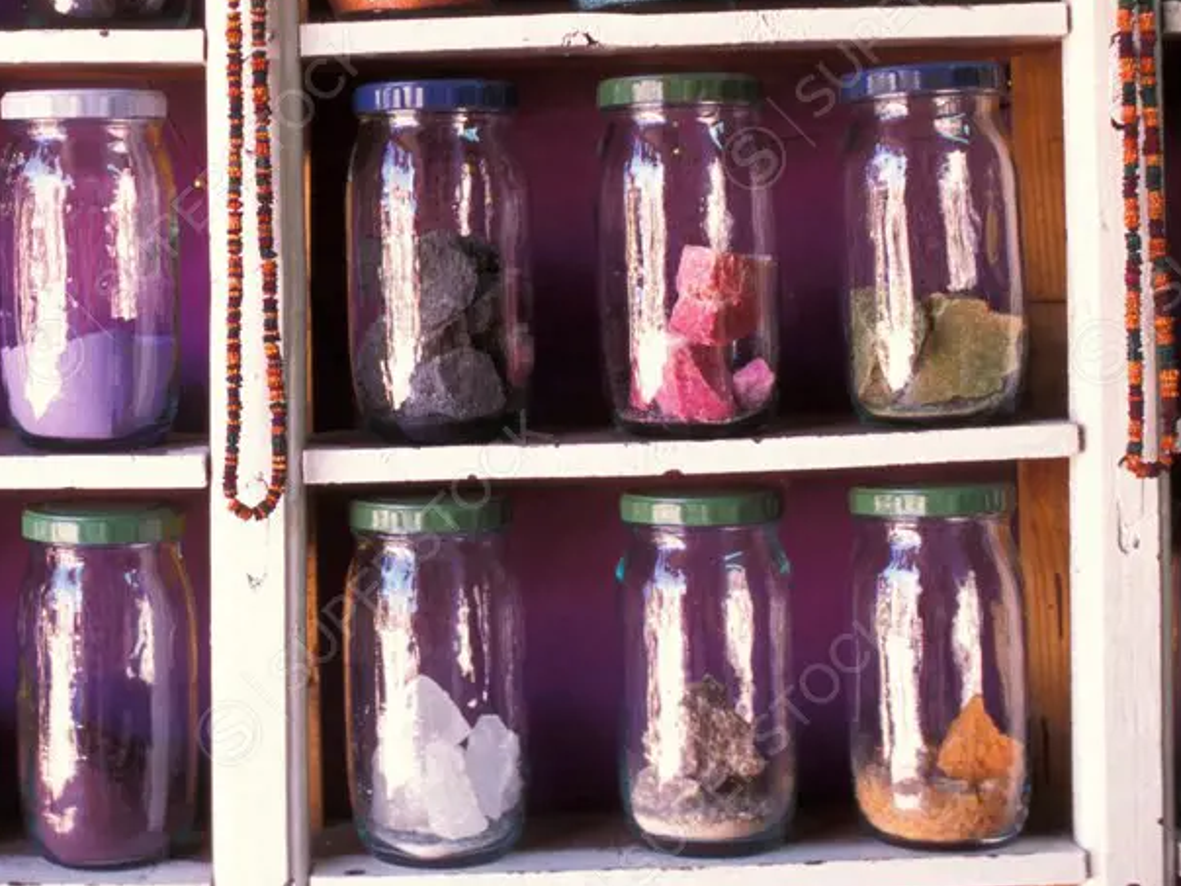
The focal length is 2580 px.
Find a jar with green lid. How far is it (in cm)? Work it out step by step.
Location: (706, 671)
Opposite edges: (702, 495), (710, 851)
Apparent span = sqrt((710 - 702)^2 + (851 - 495)^2) = 356 px
Actual span ≈ 16.8 cm
Distance = focal length * actual span / apparent span = 2580 * 16.8 / 356 = 121.8 cm
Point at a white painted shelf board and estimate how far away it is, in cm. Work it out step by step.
Location: (679, 881)
Opposite edges: (311, 881), (1088, 861)
Apparent span = sqrt((1088 - 311)^2 + (881 - 861)^2) = 777 px
Actual span ≈ 35.5 cm
Distance = focal length * actual span / apparent span = 2580 * 35.5 / 777 = 117.9 cm
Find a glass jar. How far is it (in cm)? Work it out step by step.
Location: (108, 685)
Opposite edges: (104, 505), (112, 865)
Apparent span = sqrt((112 - 104)^2 + (865 - 505)^2) = 360 px
Actual span ≈ 16.9 cm
Distance = focal length * actual span / apparent span = 2580 * 16.9 / 360 = 121.1 cm
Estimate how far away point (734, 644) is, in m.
1.221
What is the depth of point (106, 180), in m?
1.227
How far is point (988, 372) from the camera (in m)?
1.194
